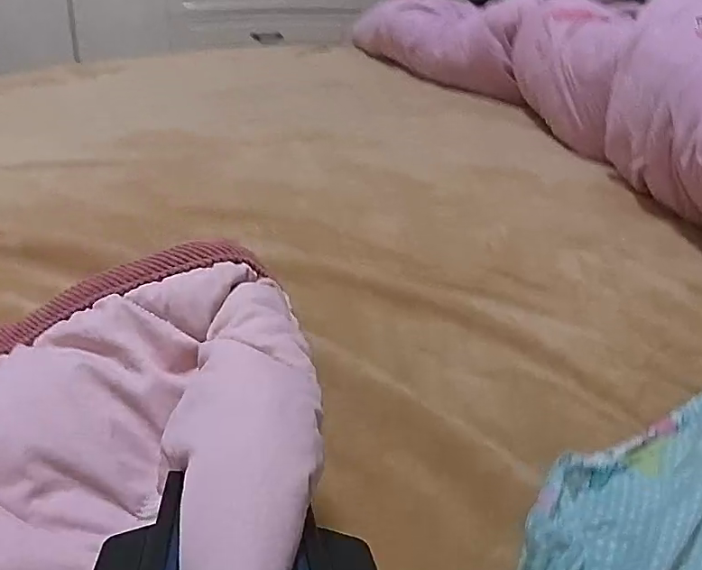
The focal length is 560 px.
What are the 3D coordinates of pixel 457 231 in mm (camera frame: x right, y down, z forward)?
(91, -46, 463)

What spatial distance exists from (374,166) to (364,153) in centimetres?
4.4

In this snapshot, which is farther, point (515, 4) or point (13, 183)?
point (515, 4)

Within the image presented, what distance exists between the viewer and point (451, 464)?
24.3 centimetres

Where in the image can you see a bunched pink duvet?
(691, 120)

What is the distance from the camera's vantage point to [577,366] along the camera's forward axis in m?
0.319

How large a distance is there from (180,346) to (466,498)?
0.146 metres

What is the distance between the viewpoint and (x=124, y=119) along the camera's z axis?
28.64 inches

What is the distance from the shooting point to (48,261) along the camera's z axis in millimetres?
364

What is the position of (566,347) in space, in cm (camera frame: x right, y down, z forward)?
(13.9, 3.6, 33.4)

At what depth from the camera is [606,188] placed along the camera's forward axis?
616 mm

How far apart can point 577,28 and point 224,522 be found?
2.735 ft

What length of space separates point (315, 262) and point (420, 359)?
0.119 metres

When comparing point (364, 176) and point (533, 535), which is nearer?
point (533, 535)

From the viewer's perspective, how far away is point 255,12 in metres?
2.081

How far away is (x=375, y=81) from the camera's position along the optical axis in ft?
3.320

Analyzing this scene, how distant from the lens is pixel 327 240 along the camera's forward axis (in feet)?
1.392

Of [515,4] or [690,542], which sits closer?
[690,542]
